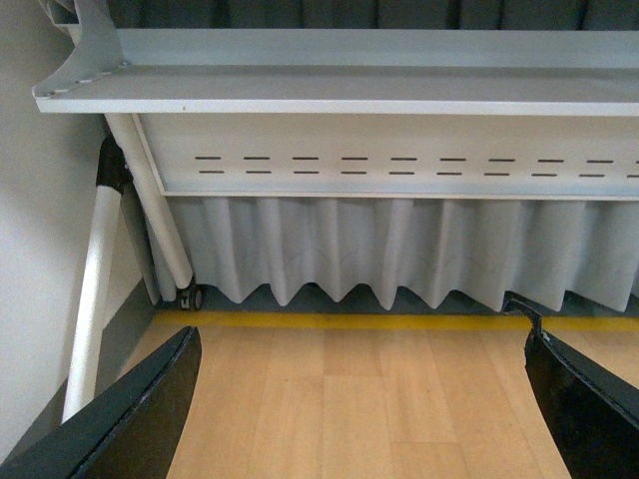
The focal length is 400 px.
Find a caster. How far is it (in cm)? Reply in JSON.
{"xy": [192, 296], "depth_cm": 92.3}
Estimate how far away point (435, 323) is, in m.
0.896
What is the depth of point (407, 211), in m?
0.810
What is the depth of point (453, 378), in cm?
77.9
